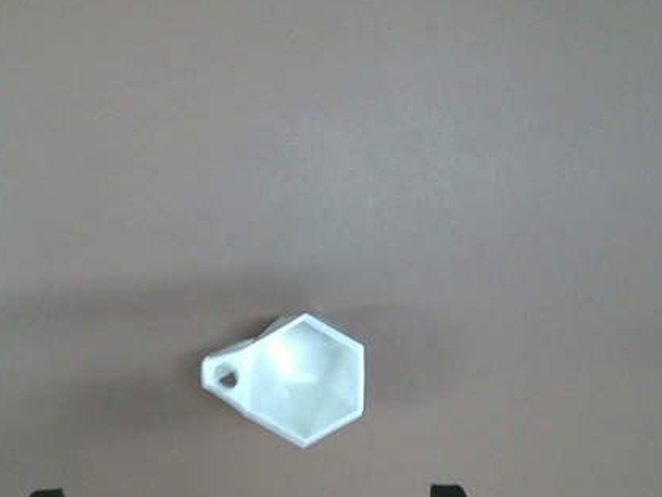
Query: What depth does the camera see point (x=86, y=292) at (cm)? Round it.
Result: 49 cm
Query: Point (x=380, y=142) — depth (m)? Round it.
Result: 0.50 m
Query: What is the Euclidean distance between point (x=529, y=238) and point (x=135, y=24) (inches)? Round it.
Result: 14 in
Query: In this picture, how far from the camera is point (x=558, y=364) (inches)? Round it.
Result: 21 in
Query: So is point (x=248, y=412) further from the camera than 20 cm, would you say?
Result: Yes
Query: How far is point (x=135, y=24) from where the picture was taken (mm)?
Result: 486 mm
